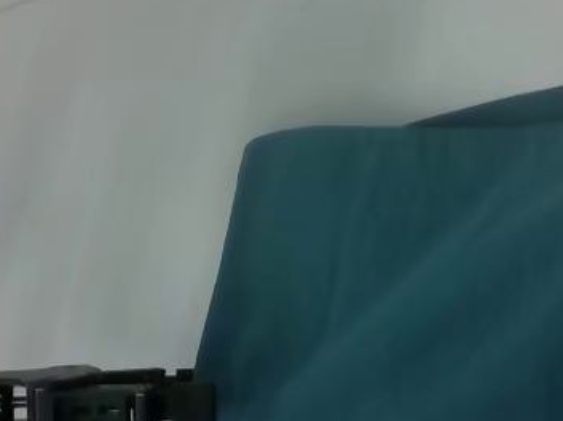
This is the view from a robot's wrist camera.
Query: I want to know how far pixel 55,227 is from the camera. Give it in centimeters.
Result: About 66.5 cm.
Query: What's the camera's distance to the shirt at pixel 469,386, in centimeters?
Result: About 35.9 cm.
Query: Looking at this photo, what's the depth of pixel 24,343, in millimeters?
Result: About 645 mm.
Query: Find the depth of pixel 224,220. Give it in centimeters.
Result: About 51.9 cm.
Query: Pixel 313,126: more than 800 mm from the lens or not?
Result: Nope.
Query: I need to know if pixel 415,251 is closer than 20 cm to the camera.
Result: Nope.
